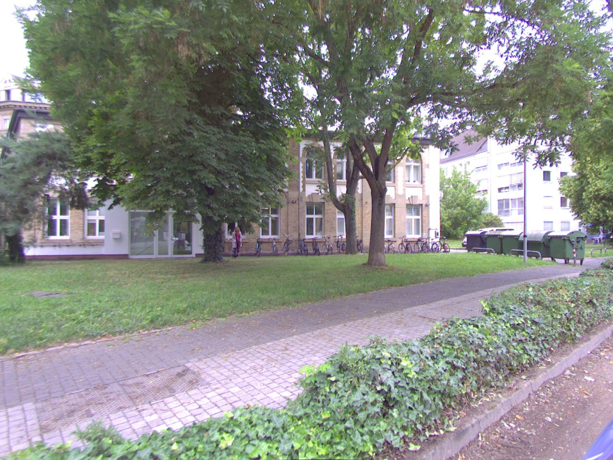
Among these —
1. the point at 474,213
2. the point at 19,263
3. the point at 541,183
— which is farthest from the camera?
the point at 541,183

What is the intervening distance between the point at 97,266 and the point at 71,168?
152 inches

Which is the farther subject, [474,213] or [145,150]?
[474,213]

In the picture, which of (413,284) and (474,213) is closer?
(413,284)

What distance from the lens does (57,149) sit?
14887 mm

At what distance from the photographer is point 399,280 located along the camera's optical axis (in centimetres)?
940

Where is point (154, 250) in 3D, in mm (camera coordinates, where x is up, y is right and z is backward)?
(-1069, -8131, -20768)

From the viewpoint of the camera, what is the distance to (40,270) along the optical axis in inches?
553

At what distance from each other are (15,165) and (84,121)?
26.8 ft

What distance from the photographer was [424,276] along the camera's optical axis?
10.1 m

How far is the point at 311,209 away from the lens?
28.5m

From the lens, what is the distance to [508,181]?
4919cm

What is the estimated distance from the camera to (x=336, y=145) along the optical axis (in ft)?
35.0

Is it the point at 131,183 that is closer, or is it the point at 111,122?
the point at 111,122

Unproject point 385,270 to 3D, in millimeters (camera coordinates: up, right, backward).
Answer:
(-1150, 2351, -11170)

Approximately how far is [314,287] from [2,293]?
22.9 ft

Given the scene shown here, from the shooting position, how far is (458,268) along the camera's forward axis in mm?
12785

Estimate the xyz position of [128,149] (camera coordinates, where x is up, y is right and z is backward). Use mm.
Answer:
(1952, -4446, -9737)

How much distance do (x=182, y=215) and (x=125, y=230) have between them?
479 inches

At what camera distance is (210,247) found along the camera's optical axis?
52.4 ft

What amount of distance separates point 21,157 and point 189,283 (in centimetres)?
960

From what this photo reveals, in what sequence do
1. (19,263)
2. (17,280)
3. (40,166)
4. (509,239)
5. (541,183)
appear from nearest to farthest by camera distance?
(17,280), (40,166), (19,263), (509,239), (541,183)

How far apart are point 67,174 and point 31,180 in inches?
134
